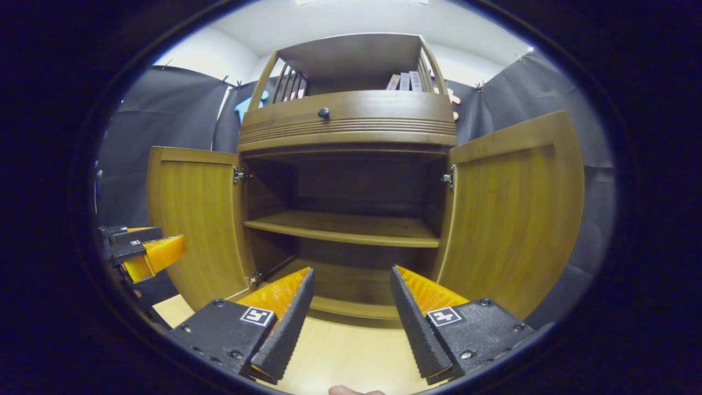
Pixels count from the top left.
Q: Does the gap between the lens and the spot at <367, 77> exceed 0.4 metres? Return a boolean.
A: true
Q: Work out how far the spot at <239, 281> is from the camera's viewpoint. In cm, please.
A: approx. 40.2 centimetres
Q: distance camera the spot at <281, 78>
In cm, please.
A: approx. 49.5 centimetres
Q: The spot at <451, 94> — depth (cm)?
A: approx. 80.6 centimetres
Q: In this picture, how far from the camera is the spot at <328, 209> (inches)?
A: approx. 25.6 inches
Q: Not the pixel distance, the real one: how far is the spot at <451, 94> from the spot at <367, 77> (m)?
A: approx. 0.621 metres
